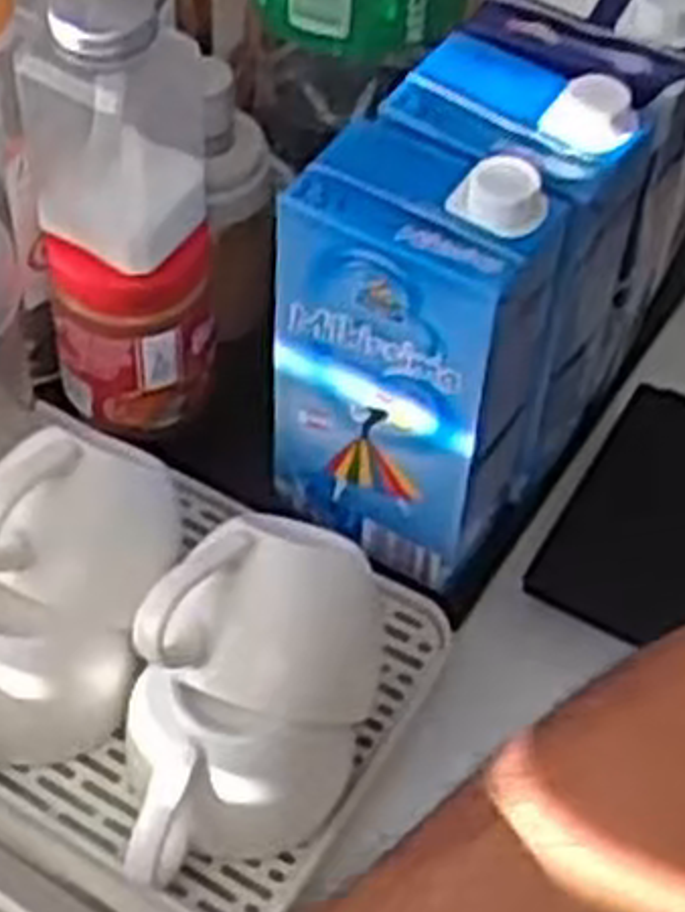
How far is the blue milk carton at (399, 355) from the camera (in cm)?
67.4
